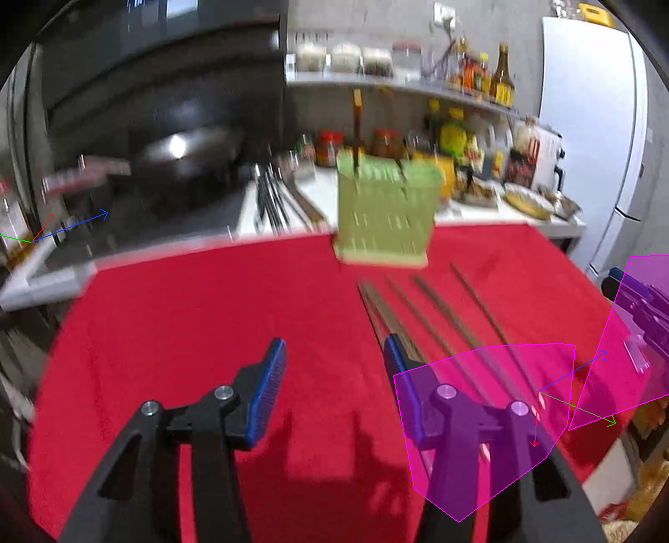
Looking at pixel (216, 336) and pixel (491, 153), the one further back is pixel (491, 153).
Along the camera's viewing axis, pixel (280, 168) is 0.619 m out.
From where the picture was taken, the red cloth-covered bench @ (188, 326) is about 0.270 m away.
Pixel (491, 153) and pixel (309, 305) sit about 0.869 m from each other.
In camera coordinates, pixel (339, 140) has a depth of 0.678 m.
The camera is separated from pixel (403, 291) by 0.326 m.
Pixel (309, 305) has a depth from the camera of 0.303 m.
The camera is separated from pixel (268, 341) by 0.263 m.
